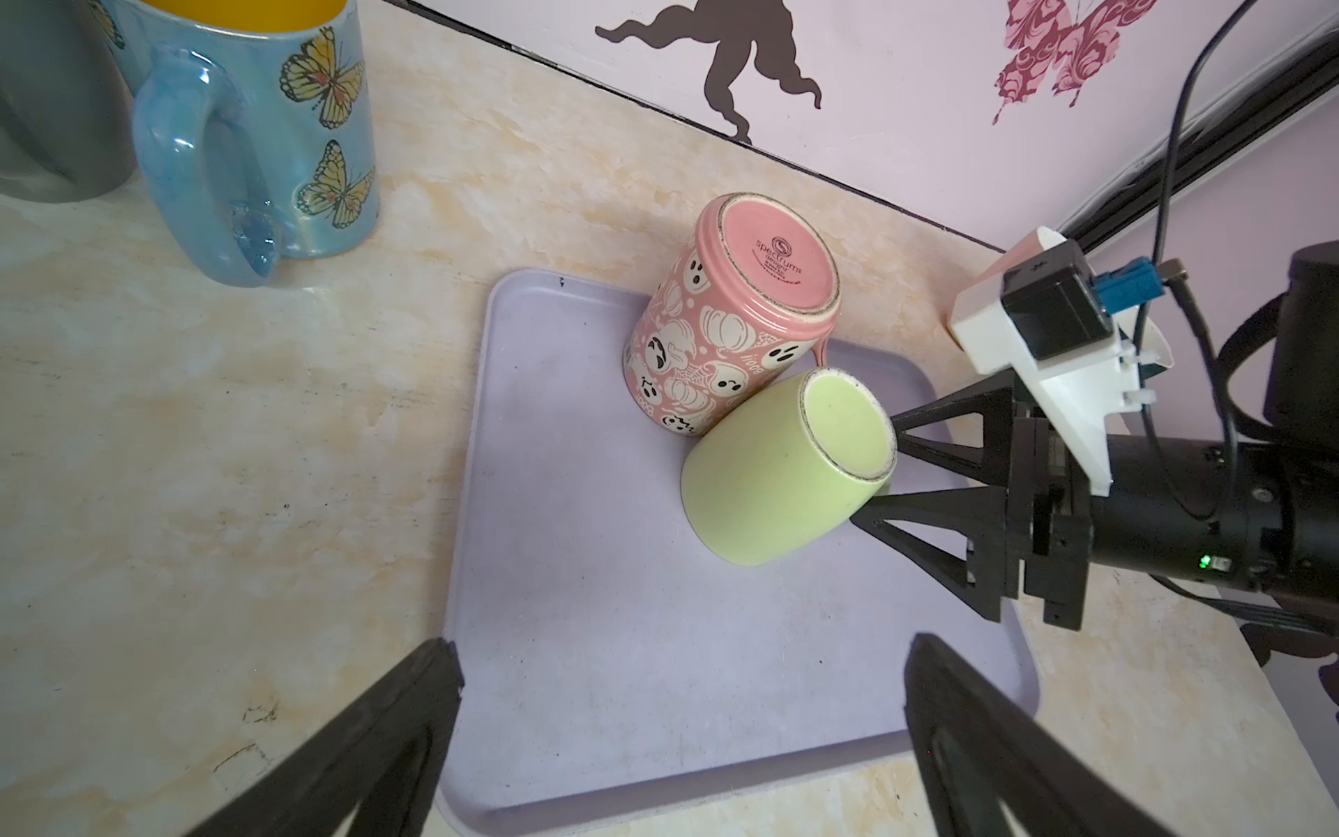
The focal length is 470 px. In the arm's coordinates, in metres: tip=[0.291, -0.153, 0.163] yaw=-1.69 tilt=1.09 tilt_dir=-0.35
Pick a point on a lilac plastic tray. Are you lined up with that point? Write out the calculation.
Lilac plastic tray: pixel (580, 653)
Where the gripper would land if it went straight down: (543, 696)
Offset right in the image ≈ 0.014 m
Offset up in the image ≈ 0.017 m
Image right, in the arm's axes = (cos(yaw), sin(yaw)) = (cos(-1.69), sin(-1.69)) = (-0.119, -0.993)
Image up, in the arm's axes = (-sin(yaw), cos(yaw)) = (0.993, -0.119)
Move = offset right × image right + offset up × image up = 0.014 × (-0.119, -0.993) + 0.017 × (0.993, -0.119) = (0.015, -0.016) m
Goal = tip + move = (0.291, -0.153) + (0.015, -0.016) = (0.306, -0.169) m
Distance to move = √(0.015² + (-0.016)²) = 0.022 m
Lined up (within 0.02 m)? 0.022 ≥ 0.02, so no
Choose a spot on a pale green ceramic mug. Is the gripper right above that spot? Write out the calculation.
Pale green ceramic mug: pixel (782, 472)
Where the gripper would land if it went straight down: (543, 696)
Offset right in the image ≈ 0.083 m
Offset up in the image ≈ 0.084 m
Image right, in the arm's axes = (cos(yaw), sin(yaw)) = (cos(-1.69), sin(-1.69)) = (-0.119, -0.993)
Image up, in the arm's axes = (-sin(yaw), cos(yaw)) = (0.993, -0.119)
Move = offset right × image right + offset up × image up = 0.083 × (-0.119, -0.993) + 0.084 × (0.993, -0.119) = (0.074, -0.092) m
Goal = tip + move = (0.291, -0.153) + (0.074, -0.092) = (0.365, -0.245) m
Distance to move = √(0.074² + (-0.092)²) = 0.118 m
Lined up (within 0.02 m)? 0.118 ≥ 0.02, so no
